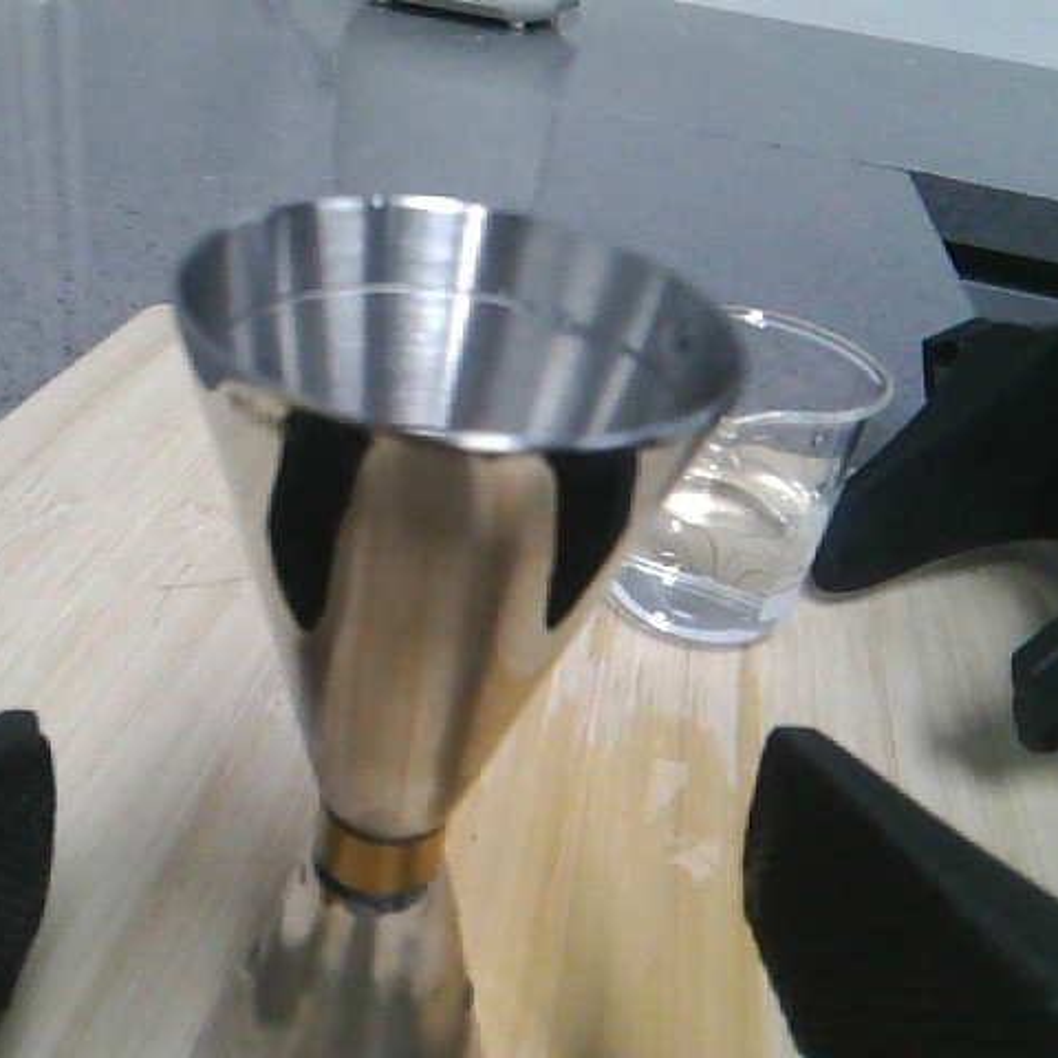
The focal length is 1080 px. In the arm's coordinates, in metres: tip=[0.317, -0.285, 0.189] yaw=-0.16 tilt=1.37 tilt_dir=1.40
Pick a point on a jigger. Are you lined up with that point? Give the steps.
Jigger: pixel (433, 532)
Going straight down, the gripper lands at: (401, 837)
Gap right in the image ≈ -0.003 m
Gap up in the image ≈ -0.019 m, ignoring height (the point only appears above the landing spot because of the viewpoint)
Image right, in the arm's axes = (cos(yaw), sin(yaw)) = (cos(-0.16), sin(-0.16)) = (0.987, -0.159)
Image up, in the arm's axes = (-sin(yaw), cos(yaw)) = (0.159, 0.987)
Move = gap right × image right + gap up × image up = -0.003 × (0.987, -0.159) + (-0.019) × (0.159, 0.987) = (-0.006, -0.018) m
Goal = tip + move = (0.317, -0.285) + (-0.006, -0.018) = (0.311, -0.303) m
Length of the move = √((-0.006)² + (-0.018)²) = 0.019 m
Lined up (within 0.02 m)? 0.019 < 0.02, so yes
